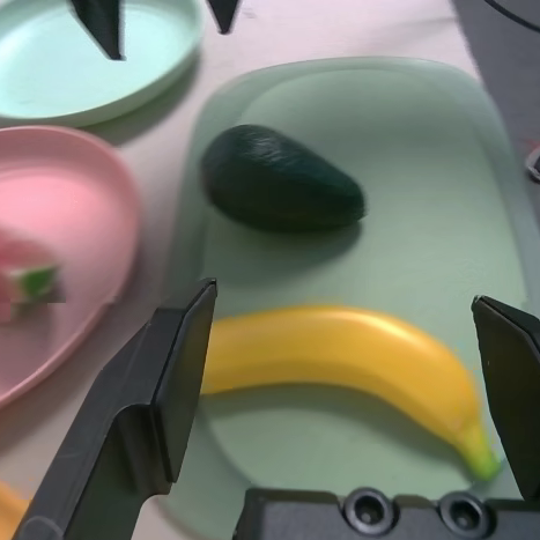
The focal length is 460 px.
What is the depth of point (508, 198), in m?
0.26
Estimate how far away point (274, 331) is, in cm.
19.5
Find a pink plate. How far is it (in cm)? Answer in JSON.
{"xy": [53, 184], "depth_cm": 29.2}
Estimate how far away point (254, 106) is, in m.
0.32
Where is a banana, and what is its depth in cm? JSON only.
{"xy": [367, 352], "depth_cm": 18.9}
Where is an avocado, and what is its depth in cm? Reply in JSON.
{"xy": [264, 178], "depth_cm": 22.8}
